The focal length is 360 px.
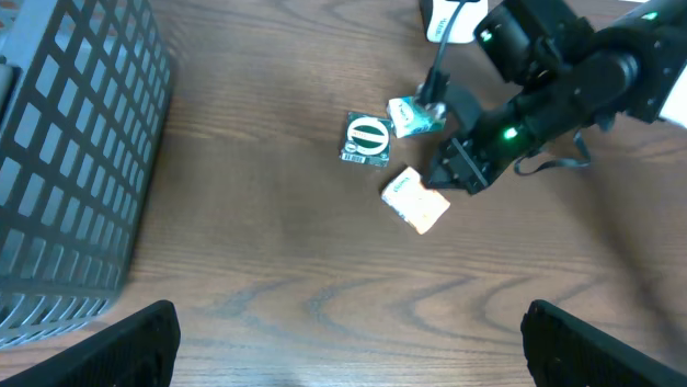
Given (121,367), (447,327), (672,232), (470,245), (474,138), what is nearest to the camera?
(121,367)

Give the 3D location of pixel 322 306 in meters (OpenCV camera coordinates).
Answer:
(-0.024, 0.134, 0.421)

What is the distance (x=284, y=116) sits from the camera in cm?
50.0

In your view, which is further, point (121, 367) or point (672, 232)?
point (672, 232)

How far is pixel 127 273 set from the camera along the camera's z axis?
0.41 metres

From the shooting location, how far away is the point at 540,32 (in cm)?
28.9

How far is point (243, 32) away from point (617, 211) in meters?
0.62

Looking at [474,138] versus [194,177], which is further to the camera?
[194,177]

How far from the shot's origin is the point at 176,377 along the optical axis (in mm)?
378

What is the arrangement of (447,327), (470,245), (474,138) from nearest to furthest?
1. (474,138)
2. (447,327)
3. (470,245)

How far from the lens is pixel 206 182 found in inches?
17.90

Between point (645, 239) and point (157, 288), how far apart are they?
66.1cm

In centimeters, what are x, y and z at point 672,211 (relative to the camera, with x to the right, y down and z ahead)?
(49.9, 2.7, 52.7)

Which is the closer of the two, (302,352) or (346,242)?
(302,352)

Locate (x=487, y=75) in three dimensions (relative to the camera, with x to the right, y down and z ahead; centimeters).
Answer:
(23.2, -19.1, 57.1)

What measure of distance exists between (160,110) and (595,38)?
0.45 metres

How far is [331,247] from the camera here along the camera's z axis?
17.55 inches

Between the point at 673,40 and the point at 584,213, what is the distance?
0.35 metres

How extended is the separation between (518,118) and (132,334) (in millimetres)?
344

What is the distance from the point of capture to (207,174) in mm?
458

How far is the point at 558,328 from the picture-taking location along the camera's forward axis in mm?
79

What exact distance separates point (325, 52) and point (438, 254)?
34.4cm

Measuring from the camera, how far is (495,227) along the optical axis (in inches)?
18.99
